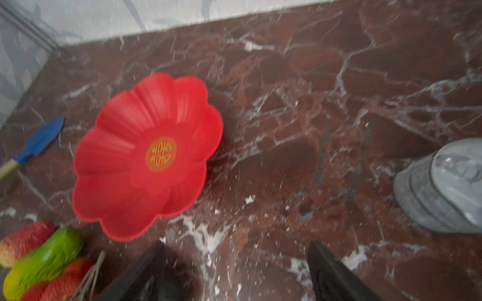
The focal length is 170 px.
How should the TCP move, along its own three axes, to reach the strawberry located at <36, 287>?
Left by 0.245m / down by 0.149m / forward by 0.057m.
For alignment with the red bowl located at <148, 146>, is a left correction of the hand required? (Y/N)
Y.
How far ahead, along the approach direction, is the red bowl located at <148, 146> from the gripper fingers?
0.227m.
